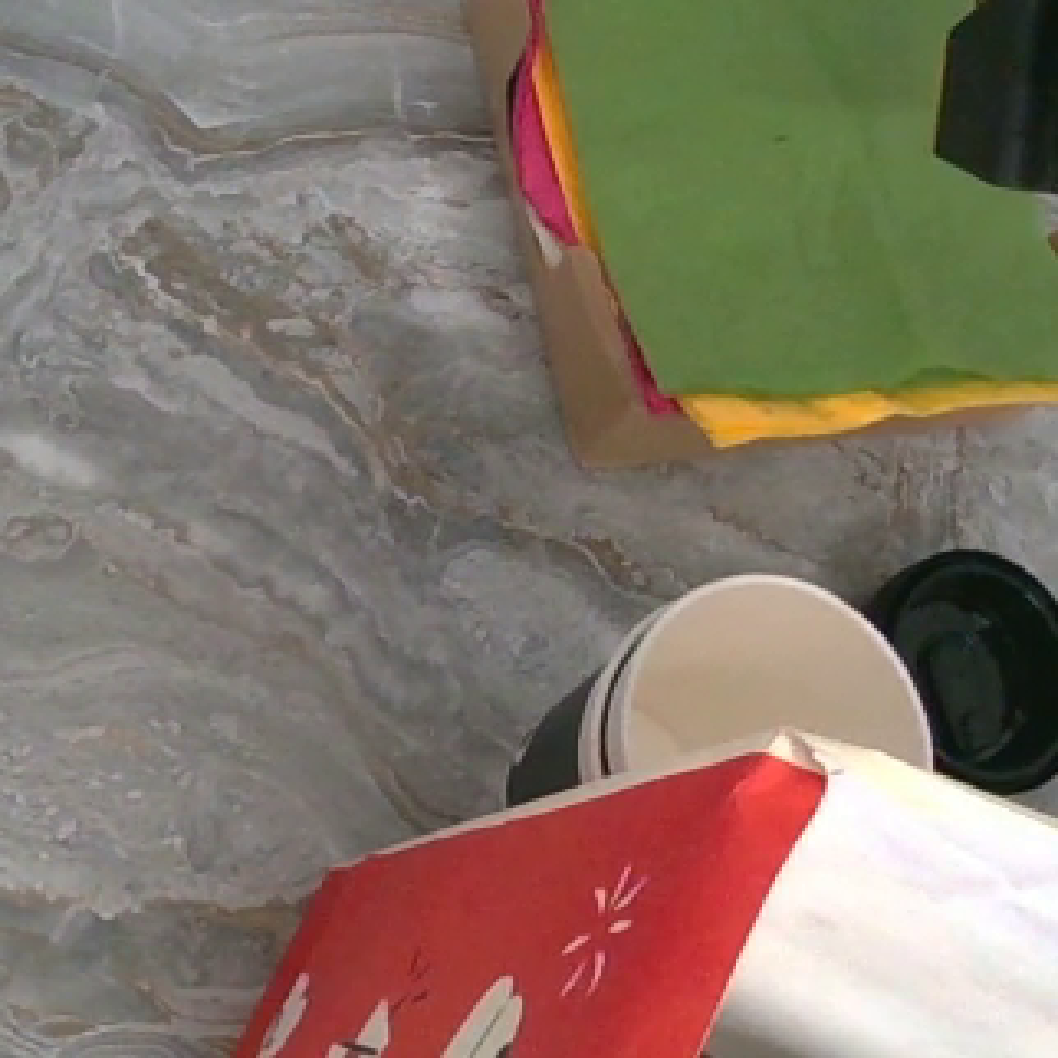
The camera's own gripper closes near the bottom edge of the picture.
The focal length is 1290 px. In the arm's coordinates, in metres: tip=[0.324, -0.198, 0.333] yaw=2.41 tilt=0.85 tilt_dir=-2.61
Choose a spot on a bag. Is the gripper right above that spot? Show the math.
Bag: at (481, 1030)
Going straight down, the gripper lands at: (134, 1024)
Error right in the picture ≈ 0.040 m
Error up in the picture ≈ -0.001 m
Picture right, in the arm's axes = (cos(yaw), sin(yaw)) = (cos(2.41), sin(2.41)) = (-0.744, 0.668)
Picture up, in the arm's axes = (-sin(yaw), cos(yaw)) = (-0.668, -0.744)
Move = error right × picture right + error up × picture up = 0.040 × (-0.744, 0.668) + (-0.001) × (-0.668, -0.744) = (-0.029, 0.027) m
New position = tip + move = (0.324, -0.198) + (-0.029, 0.027) = (0.295, -0.171) m
Distance to move = √((-0.029)² + 0.027²) = 0.040 m
Lined up (within 0.02 m)? 0.040 ≥ 0.02, so no
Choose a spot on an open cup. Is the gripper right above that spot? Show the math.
Open cup: at (760, 685)
Going straight down, the gripper lands at: (134, 1024)
Error right in the picture ≈ 0.143 m
Error up in the picture ≈ 0.084 m
Picture right, in the arm's axes = (cos(yaw), sin(yaw)) = (cos(2.41), sin(2.41)) = (-0.744, 0.668)
Picture up, in the arm's axes = (-sin(yaw), cos(yaw)) = (-0.668, -0.744)
Move = error right × picture right + error up × picture up = 0.143 × (-0.744, 0.668) + 0.084 × (-0.668, -0.744) = (-0.163, 0.033) m
New position = tip + move = (0.324, -0.198) + (-0.163, 0.033) = (0.161, -0.165) m
Distance to move = √((-0.163)² + 0.033²) = 0.166 m
Lined up (within 0.02 m)? 0.166 ≥ 0.02, so no
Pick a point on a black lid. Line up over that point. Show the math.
Black lid: at (984, 668)
Going straight down, the gripper lands at: (134, 1024)
Error right in the picture ≈ 0.299 m
Error up in the picture ≈ 0.126 m
Picture right, in the arm's axes = (cos(yaw), sin(yaw)) = (cos(2.41), sin(2.41)) = (-0.744, 0.668)
Picture up, in the arm's axes = (-sin(yaw), cos(yaw)) = (-0.668, -0.744)
Move = error right × picture right + error up × picture up = 0.299 × (-0.744, 0.668) + 0.126 × (-0.668, -0.744) = (-0.307, 0.106) m
New position = tip + move = (0.324, -0.198) + (-0.307, 0.106) = (0.017, -0.092) m
Distance to move = √((-0.307)² + 0.106²) = 0.325 m
Lined up to begin with (within 0.02 m)? 0.325 ≥ 0.02, so no
